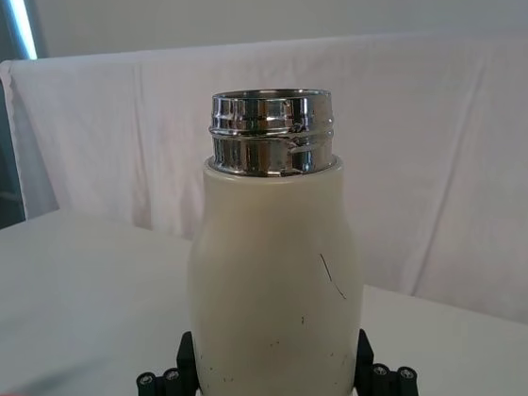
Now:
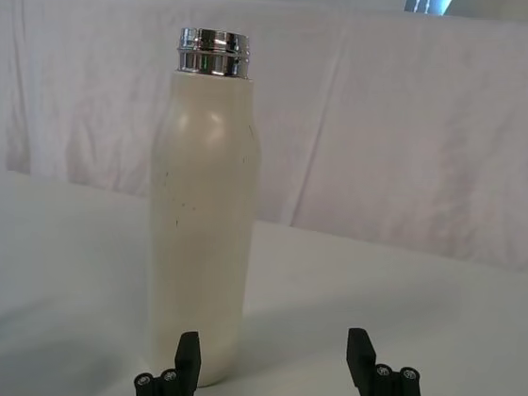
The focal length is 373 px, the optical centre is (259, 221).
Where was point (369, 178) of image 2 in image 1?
[519, 238]
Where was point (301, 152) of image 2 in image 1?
[425, 206]
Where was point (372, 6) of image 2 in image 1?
[519, 8]
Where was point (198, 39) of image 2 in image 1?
moved
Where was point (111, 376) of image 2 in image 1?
out of view
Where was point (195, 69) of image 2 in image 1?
moved
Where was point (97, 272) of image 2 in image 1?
hidden
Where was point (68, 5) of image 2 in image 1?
[177, 69]
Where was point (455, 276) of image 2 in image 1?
out of view
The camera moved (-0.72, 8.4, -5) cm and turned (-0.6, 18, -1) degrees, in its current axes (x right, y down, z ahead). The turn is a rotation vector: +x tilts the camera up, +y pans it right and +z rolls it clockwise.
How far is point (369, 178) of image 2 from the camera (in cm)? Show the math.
In image 1: (519, 238)
Lens distortion: small
Without the rotation = (519, 238) rotated by (0.6, -18, 1) degrees = (372, 235)
Parallax in y = 235 - 178 = 57 px
Pixels from centre = 235 - 221 = 14 px
Depth = (focal length * move down - pixels from centre * move ahead) / parallax = (373 * 8.4 - 14 * (-5)) / 57 = (3133.2 - (-70)) / 57 = 3203.2 / 57 = 56.2 cm
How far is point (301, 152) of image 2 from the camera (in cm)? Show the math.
In image 1: (425, 206)
Lens distortion: small
Without the rotation = (425, 206) rotated by (0.6, -18, 1) degrees = (298, 205)
Parallax in y = 205 - 152 = 53 px
Pixels from centre = 205 - 221 = -16 px
Depth = (focal length * move down - pixels from centre * move ahead) / parallax = (373 * 8.4 - (-16) * (-5)) / 53 = (3133.2 - 80) / 53 = 3053.2 / 53 = 57.6 cm
